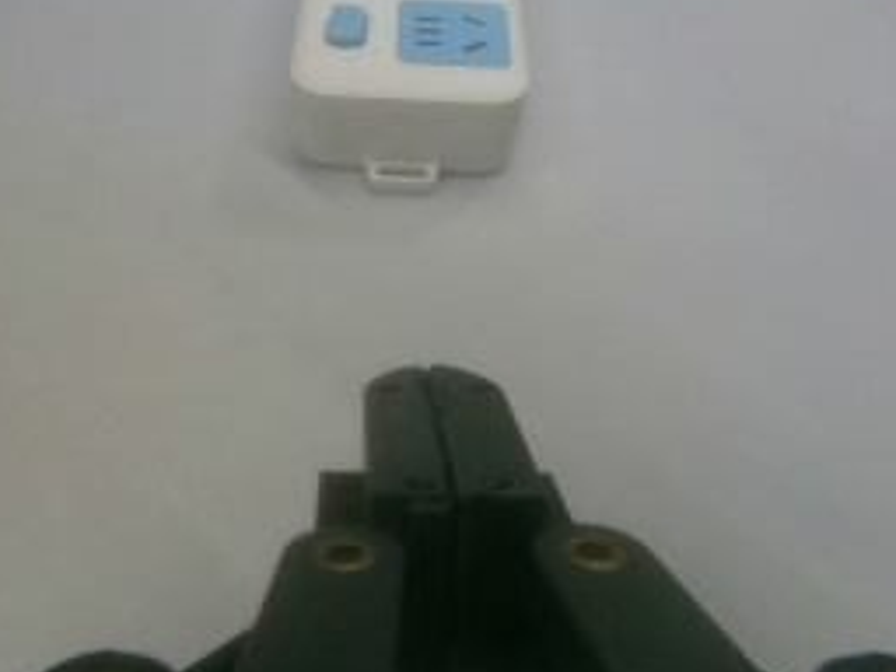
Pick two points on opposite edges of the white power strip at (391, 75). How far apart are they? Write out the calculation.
Real size ≈ 6.9 cm
Opposite edges: (292, 75), (526, 75)
Size in the image = 526 - 292 = 234 px
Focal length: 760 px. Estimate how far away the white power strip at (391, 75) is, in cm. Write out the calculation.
Depth = focal length * real size / size in the image = 760 * 6.9 / 234 = 22.4 cm
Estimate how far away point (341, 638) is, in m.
0.06
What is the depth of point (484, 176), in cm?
24.1
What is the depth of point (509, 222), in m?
0.23
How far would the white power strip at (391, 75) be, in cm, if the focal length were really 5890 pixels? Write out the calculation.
Depth = focal length * real size / size in the image = 5890 * 6.9 / 234 = 173.7 cm
